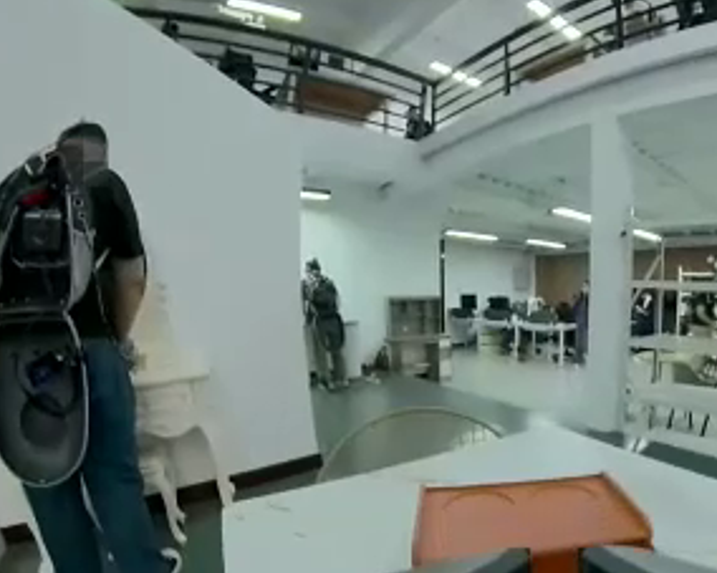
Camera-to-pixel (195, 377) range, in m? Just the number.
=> 1.79
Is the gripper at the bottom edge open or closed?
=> The gripper looks open, with a gap between its two dark fingertips.
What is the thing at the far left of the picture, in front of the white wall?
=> It is a person in a dark T-shirt and blue jeans, seen from behind and wearing a large backpack.
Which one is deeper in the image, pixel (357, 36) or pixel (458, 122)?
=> pixel (357, 36)
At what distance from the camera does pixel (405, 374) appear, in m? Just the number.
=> 5.21
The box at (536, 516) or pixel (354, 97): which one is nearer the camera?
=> box at (536, 516)
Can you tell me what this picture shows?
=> It shows a large white indoor workspace with a railed upper level, people wearing backpacks near the walls, desks in the background, and an orange tray-like object on a white table in front.
